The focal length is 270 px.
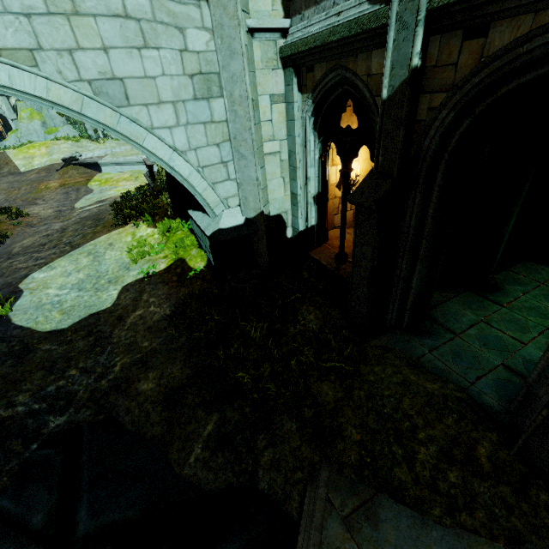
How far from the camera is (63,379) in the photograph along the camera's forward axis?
19.2ft

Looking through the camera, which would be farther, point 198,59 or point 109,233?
point 109,233

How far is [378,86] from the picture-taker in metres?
4.23

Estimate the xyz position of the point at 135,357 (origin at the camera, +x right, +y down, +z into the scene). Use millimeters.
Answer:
(-3178, 1887, 6258)

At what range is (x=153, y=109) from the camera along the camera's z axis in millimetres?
5398

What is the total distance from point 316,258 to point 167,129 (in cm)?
452

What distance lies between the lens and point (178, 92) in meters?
5.47

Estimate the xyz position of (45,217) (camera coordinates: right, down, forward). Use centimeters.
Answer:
(-1254, -313, 1506)

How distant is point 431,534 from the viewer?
3.29 metres

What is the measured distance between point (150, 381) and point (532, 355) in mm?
7342

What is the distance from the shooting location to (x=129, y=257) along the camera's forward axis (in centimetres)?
918

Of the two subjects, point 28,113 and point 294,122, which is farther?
point 28,113

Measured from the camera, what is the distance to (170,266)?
28.2 feet

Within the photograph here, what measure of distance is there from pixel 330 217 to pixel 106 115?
6.00 m

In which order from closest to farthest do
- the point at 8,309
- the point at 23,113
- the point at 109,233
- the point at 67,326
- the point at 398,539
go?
the point at 398,539, the point at 67,326, the point at 8,309, the point at 109,233, the point at 23,113

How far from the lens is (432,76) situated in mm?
3516

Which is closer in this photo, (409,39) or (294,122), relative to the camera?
(409,39)

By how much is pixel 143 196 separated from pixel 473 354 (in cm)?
1510

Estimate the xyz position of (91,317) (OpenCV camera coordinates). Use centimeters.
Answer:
(-496, 117, 744)

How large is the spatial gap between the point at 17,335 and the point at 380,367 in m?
8.62

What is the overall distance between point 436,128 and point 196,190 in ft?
16.1

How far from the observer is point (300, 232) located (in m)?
7.65

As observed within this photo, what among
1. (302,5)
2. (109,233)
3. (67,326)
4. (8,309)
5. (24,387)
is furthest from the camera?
(109,233)
